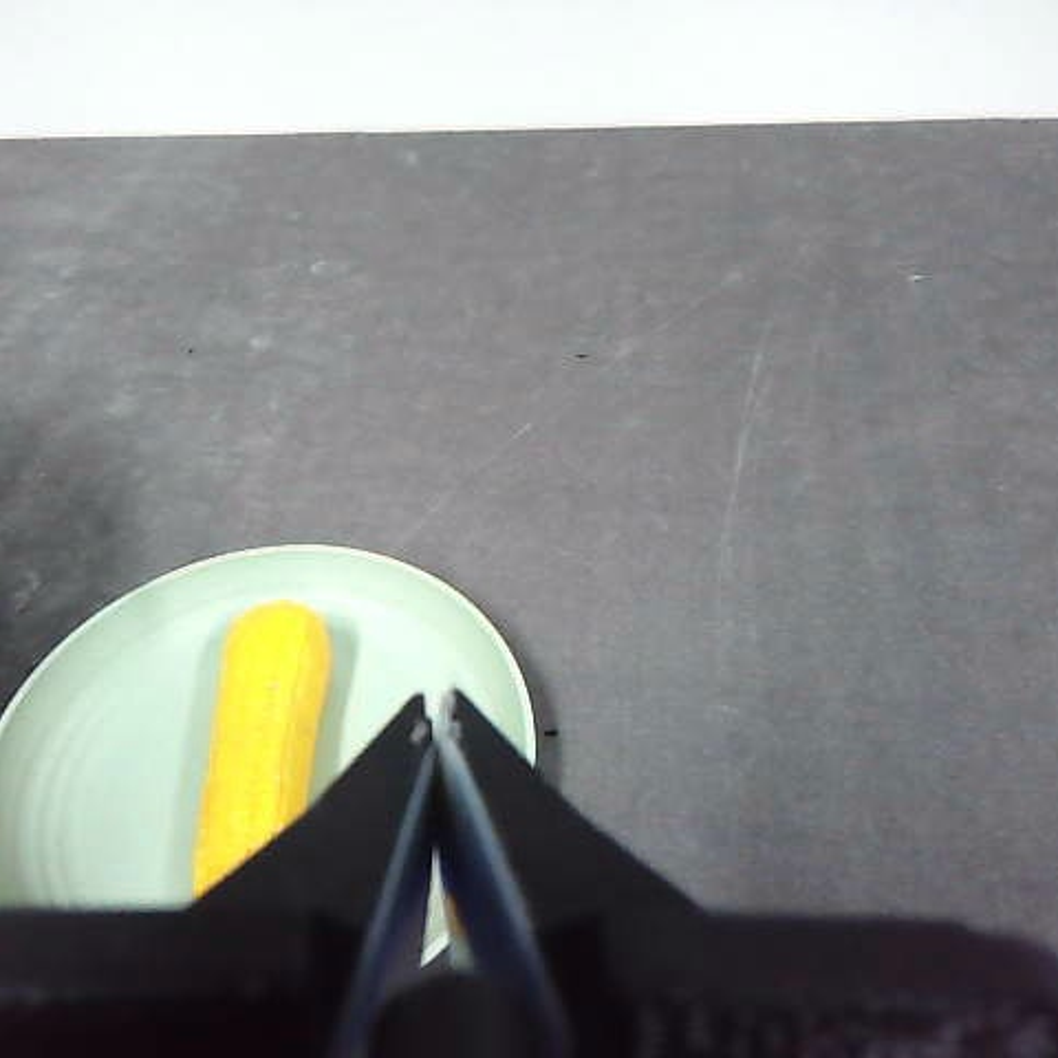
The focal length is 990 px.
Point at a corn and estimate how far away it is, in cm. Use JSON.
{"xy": [263, 739], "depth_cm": 34.0}
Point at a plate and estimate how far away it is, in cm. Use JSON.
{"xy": [93, 752], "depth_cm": 38.3}
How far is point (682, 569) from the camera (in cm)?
43.4
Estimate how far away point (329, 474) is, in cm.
49.5
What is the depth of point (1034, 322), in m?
0.538
